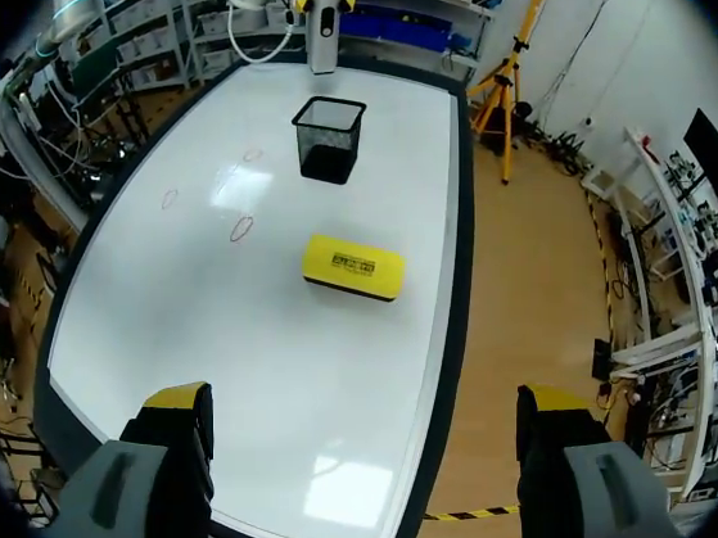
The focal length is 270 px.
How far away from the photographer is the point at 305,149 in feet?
1.066

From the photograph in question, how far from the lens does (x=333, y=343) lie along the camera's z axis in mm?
279

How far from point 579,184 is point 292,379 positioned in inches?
103.23

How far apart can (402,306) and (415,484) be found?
0.207 metres

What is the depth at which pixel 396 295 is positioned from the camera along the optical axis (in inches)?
12.06

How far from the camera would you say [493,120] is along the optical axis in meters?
1.552

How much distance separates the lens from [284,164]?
0.384 m

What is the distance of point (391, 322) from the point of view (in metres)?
0.293

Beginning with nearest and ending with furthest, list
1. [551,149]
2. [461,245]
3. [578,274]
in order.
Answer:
1. [461,245]
2. [578,274]
3. [551,149]

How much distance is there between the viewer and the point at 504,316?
1.150 meters

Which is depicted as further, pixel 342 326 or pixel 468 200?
pixel 468 200

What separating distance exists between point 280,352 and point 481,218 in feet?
4.602

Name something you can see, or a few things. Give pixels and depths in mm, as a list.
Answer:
- eraser (351, 269): 289 mm

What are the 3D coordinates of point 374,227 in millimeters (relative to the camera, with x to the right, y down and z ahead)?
(20, -53, 345)

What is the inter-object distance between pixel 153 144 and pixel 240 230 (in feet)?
1.177

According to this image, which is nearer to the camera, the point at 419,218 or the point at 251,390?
the point at 251,390

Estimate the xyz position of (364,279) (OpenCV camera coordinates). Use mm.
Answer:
(5, 11, 285)

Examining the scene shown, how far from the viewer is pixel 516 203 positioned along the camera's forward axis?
58.22 inches
